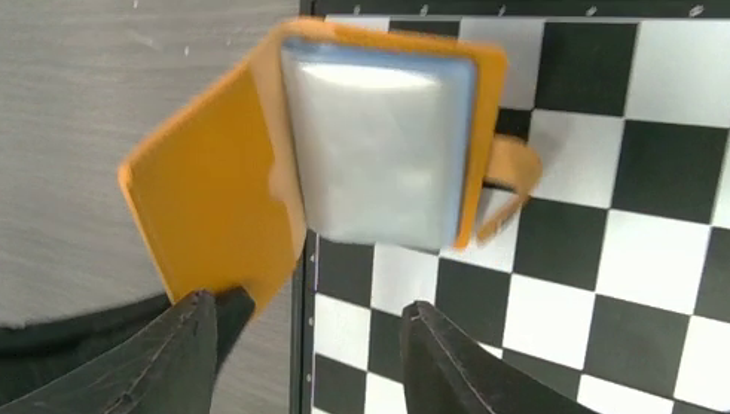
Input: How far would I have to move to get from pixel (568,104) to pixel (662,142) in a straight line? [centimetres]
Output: About 3.7 cm.
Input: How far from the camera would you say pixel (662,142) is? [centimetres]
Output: About 24.8 cm.
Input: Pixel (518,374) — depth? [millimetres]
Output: About 99 mm.
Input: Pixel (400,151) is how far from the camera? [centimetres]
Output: About 23.0 cm.
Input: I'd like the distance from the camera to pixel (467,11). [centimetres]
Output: About 28.0 cm.
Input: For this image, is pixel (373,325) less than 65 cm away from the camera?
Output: Yep.
